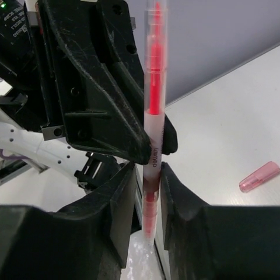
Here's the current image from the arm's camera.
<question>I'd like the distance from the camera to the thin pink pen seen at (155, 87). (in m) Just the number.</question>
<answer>0.106</answer>
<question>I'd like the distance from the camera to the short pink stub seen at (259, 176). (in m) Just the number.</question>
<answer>0.446</answer>
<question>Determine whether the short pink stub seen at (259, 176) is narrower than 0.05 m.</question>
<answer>yes</answer>
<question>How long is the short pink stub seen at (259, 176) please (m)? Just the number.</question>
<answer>0.087</answer>
